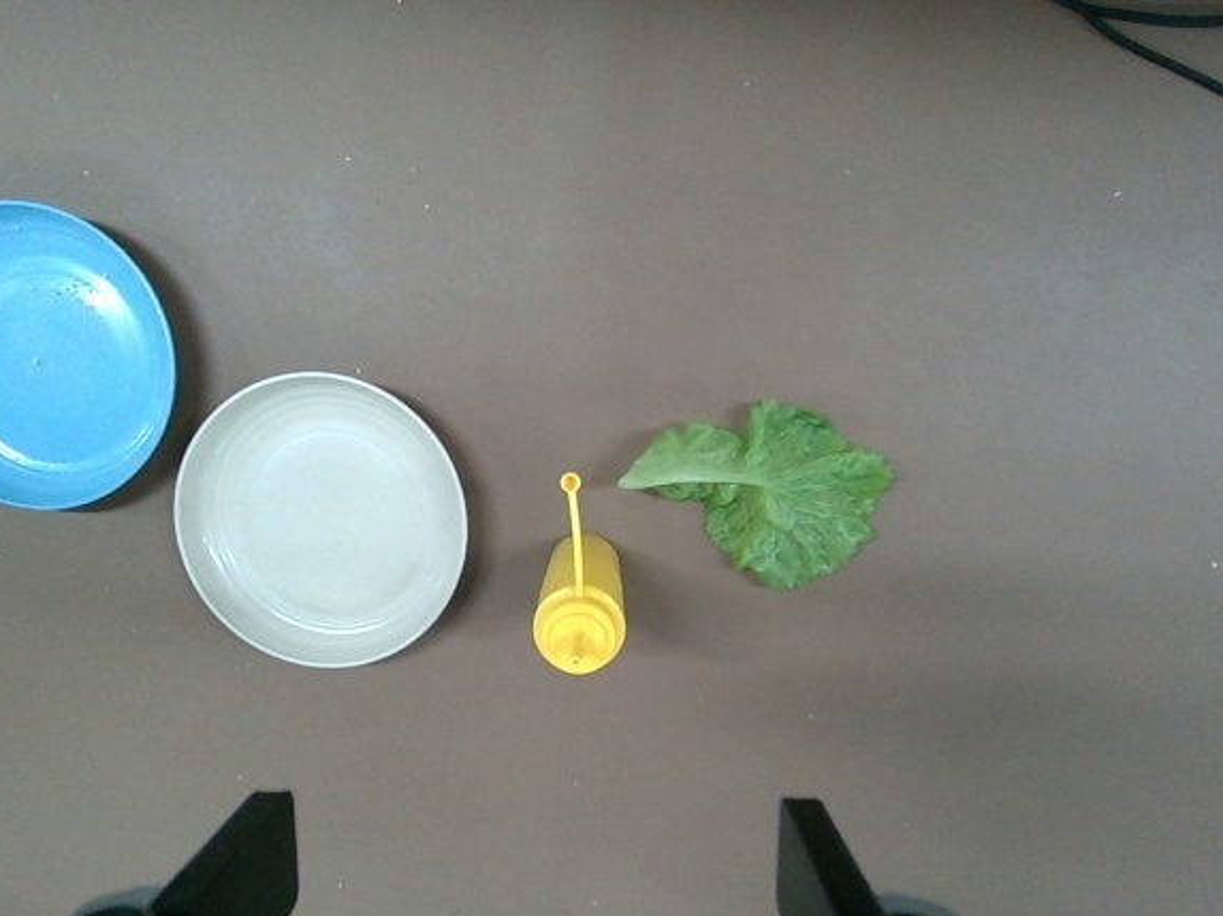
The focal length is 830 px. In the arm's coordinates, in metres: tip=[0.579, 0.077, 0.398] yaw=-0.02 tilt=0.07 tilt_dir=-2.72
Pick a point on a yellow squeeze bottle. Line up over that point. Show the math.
Yellow squeeze bottle: at (581, 613)
Spot straight below the gripper: (612, 518)
Error right in the image ≈ -0.011 m
Error up in the image ≈ -0.026 m
Image right, in the arm's axes = (cos(yaw), sin(yaw)) = (cos(-0.02), sin(-0.02)) = (1.000, -0.020)
Image up, in the arm's axes = (-sin(yaw), cos(yaw)) = (0.020, 1.000)
Move = error right × image right + error up × image up = -0.011 × (1.000, -0.020) + (-0.026) × (0.020, 1.000) = (-0.012, -0.026) m
Target = tip + move = (0.579, 0.077) + (-0.012, -0.026) = (0.567, 0.051) m
Length of the move = √((-0.012)² + (-0.026)²) = 0.029 m
Lined up before moving (within 0.02 m)? 0.029 ≥ 0.02, so no
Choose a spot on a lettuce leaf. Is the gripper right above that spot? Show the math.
Lettuce leaf: at (786, 490)
Spot straight below the gripper: (612, 518)
Error right in the image ≈ 0.112 m
Error up in the image ≈ 0.021 m
Image right, in the arm's axes = (cos(yaw), sin(yaw)) = (cos(-0.02), sin(-0.02)) = (1.000, -0.020)
Image up, in the arm's axes = (-sin(yaw), cos(yaw)) = (0.020, 1.000)
Move = error right × image right + error up × image up = 0.112 × (1.000, -0.020) + 0.021 × (0.020, 1.000) = (0.112, 0.019) m
Target = tip + move = (0.579, 0.077) + (0.112, 0.019) = (0.691, 0.096) m
Length of the move = √(0.112² + 0.019²) = 0.114 m
Lined up (within 0.02 m)? 0.114 ≥ 0.02, so no
